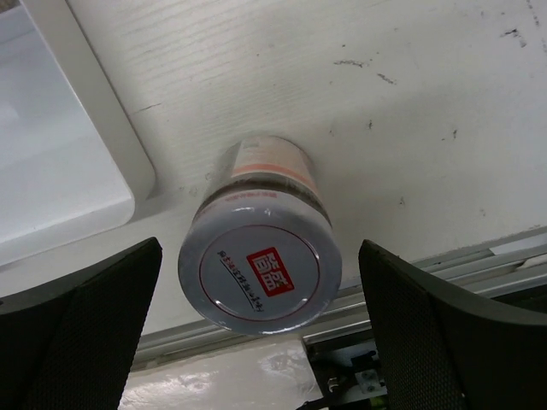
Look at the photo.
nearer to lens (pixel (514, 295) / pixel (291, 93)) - Pixel (291, 93).
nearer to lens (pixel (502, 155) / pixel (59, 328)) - Pixel (59, 328).
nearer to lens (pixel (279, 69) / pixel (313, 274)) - Pixel (313, 274).
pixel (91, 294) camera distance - 9 centimetres.
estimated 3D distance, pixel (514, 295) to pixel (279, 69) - 24 centimetres.
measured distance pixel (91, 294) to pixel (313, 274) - 7 centimetres.
